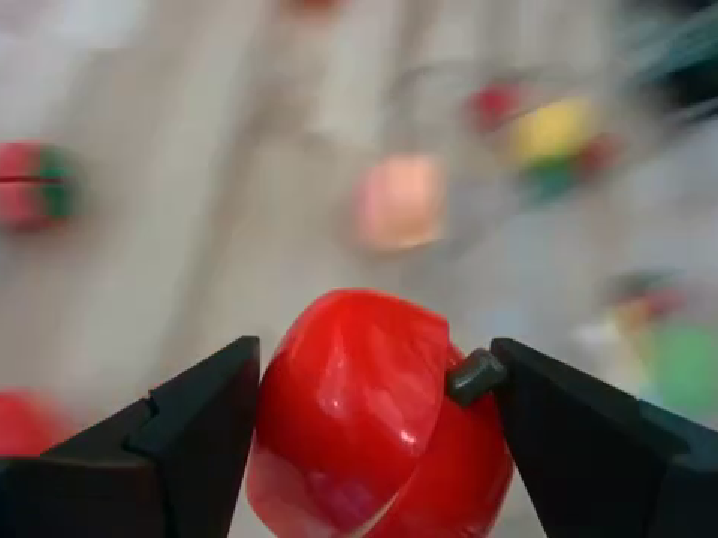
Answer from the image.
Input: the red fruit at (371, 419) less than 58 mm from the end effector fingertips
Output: yep
